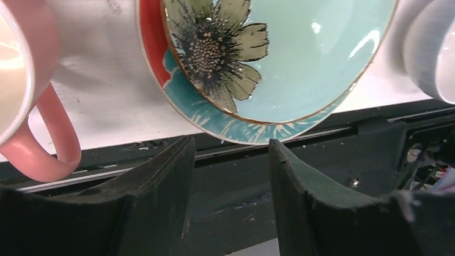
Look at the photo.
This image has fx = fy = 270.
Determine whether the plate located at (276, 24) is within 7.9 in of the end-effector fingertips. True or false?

True

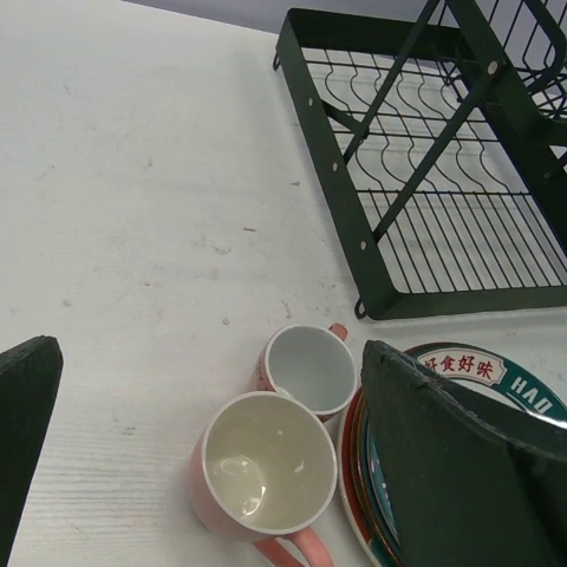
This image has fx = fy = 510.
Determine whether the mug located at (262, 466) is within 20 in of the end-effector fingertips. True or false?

True

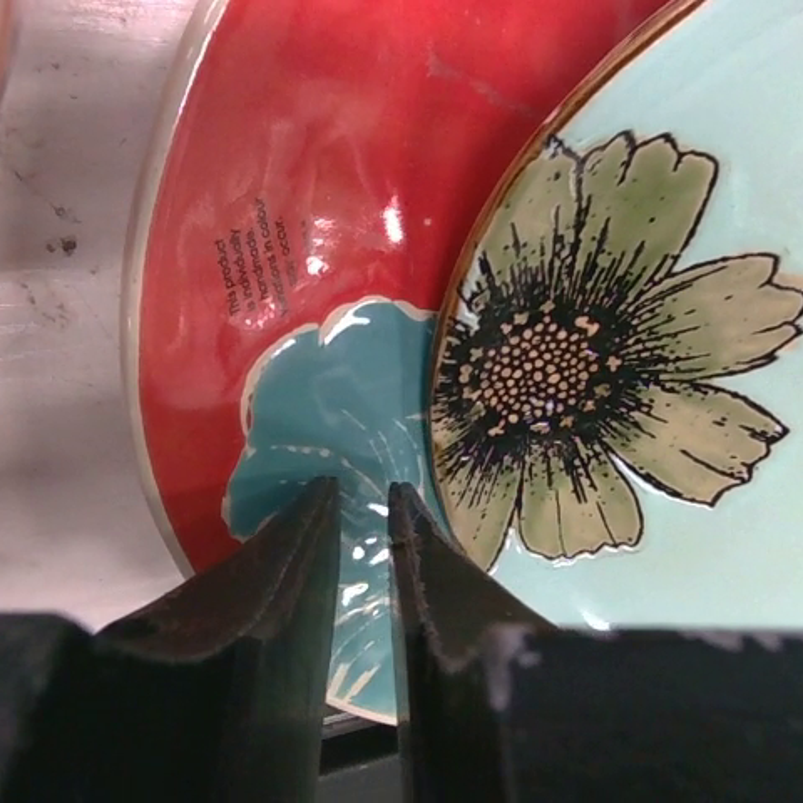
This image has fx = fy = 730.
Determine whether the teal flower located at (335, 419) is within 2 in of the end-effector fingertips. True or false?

True

